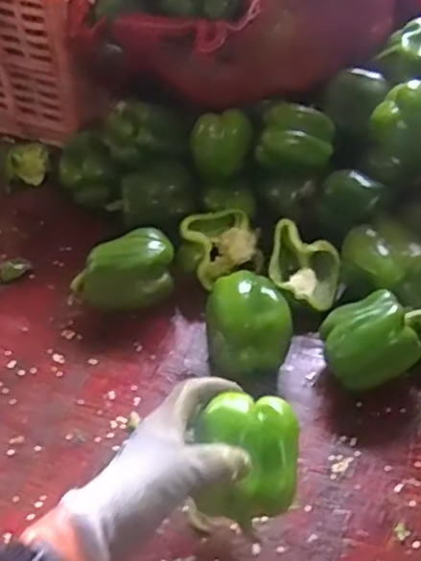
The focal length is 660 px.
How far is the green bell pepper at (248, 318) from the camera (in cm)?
61.2
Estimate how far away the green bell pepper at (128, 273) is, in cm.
67.6
